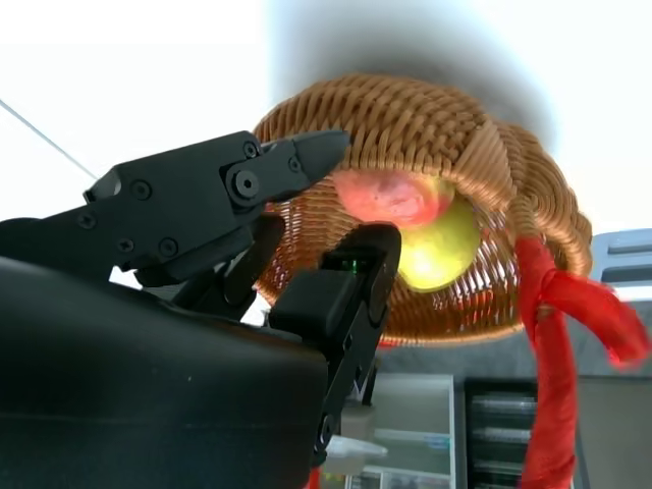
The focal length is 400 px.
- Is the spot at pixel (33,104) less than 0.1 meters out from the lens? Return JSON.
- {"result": false}
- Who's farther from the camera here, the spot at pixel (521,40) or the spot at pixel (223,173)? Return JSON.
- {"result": "spot at pixel (521,40)"}
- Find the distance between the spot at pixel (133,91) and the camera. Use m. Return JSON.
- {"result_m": 0.244}
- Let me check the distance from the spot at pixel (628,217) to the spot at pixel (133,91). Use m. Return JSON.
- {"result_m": 0.332}
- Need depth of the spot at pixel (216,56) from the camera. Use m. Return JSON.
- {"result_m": 0.216}
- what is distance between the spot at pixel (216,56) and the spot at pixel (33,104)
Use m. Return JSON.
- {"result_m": 0.145}
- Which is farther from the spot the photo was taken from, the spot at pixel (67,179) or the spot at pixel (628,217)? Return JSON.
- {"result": "spot at pixel (67,179)"}
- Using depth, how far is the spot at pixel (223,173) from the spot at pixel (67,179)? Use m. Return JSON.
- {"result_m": 0.317}
